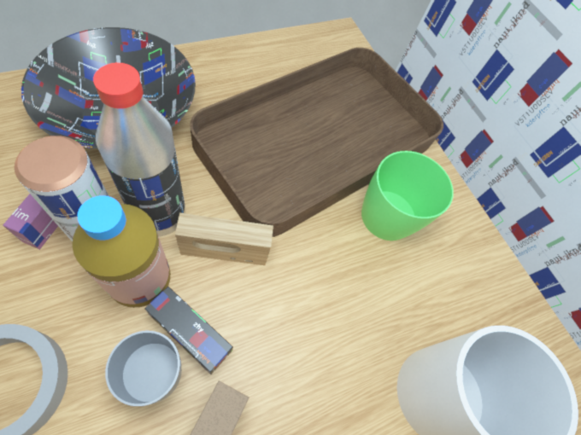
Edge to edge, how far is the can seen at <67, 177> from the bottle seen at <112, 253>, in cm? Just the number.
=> 1.0
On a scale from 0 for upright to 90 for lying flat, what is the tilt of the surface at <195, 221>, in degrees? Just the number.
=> 90
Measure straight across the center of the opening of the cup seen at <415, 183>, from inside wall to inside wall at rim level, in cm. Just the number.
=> 8.1
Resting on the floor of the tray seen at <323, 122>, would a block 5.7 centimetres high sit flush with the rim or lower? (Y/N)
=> N
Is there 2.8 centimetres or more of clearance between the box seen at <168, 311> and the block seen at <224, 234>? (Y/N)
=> Y
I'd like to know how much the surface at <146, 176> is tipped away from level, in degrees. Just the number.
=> 90
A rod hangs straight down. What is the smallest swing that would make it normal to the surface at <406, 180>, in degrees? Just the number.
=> 82
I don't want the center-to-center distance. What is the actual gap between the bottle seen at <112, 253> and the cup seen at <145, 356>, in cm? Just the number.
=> 3.5
